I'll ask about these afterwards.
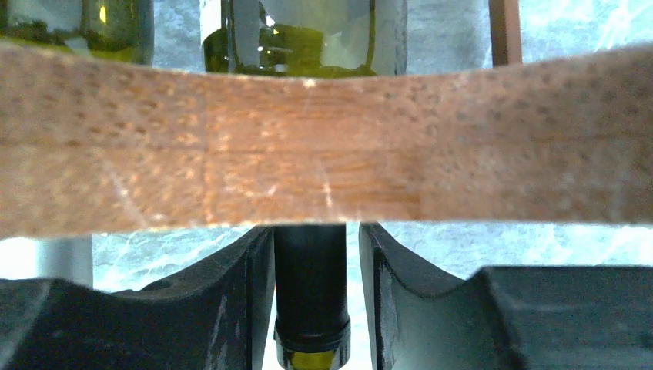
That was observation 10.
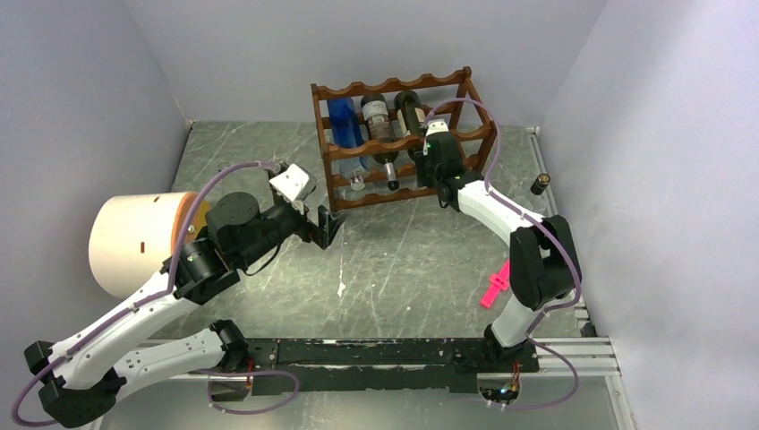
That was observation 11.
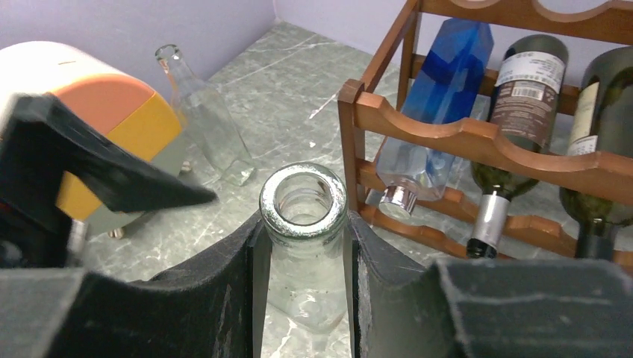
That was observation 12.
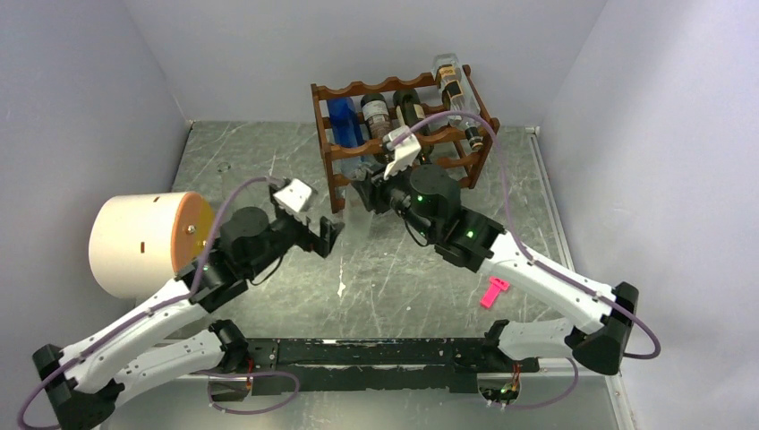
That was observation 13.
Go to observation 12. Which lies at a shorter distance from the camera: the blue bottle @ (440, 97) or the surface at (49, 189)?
the surface at (49, 189)
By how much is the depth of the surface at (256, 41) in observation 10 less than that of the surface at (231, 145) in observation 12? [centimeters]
39.7 centimeters
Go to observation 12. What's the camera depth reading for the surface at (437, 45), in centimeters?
43.2 centimeters
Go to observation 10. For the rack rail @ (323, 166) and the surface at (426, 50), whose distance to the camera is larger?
the surface at (426, 50)
